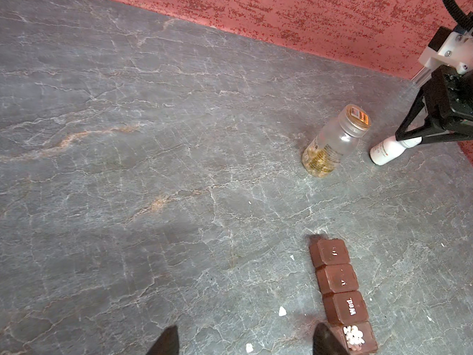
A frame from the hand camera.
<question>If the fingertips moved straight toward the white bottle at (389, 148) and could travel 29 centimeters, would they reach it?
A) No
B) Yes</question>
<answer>A</answer>
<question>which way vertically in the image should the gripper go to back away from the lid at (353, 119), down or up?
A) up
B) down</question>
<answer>B</answer>
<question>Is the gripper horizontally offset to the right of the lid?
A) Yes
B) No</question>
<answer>B</answer>
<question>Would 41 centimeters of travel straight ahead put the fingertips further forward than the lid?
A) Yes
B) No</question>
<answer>A</answer>
